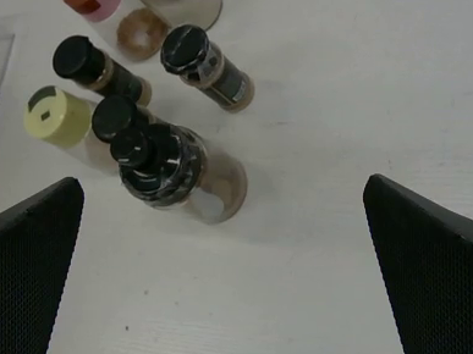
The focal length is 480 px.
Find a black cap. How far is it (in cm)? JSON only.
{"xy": [78, 61], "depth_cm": 40.1}
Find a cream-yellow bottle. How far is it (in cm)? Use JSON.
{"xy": [56, 119], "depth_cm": 38.7}
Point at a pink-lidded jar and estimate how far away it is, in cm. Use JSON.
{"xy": [130, 27], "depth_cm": 46.4}
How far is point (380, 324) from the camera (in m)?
0.35
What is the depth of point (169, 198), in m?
0.34
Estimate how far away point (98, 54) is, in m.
0.41
